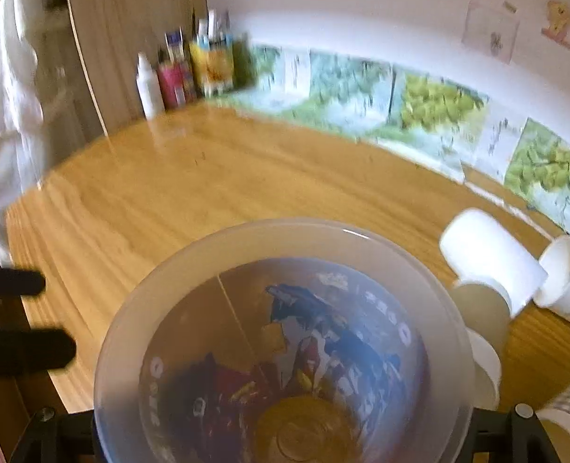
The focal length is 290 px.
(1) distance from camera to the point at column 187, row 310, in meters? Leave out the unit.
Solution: 0.08
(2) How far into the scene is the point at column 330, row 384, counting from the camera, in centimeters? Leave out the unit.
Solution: 11
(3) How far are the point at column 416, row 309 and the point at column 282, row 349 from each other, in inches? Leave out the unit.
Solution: 2
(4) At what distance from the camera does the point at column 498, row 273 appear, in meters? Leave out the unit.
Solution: 0.17
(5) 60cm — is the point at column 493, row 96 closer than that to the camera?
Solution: yep
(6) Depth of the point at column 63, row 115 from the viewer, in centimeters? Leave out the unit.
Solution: 43
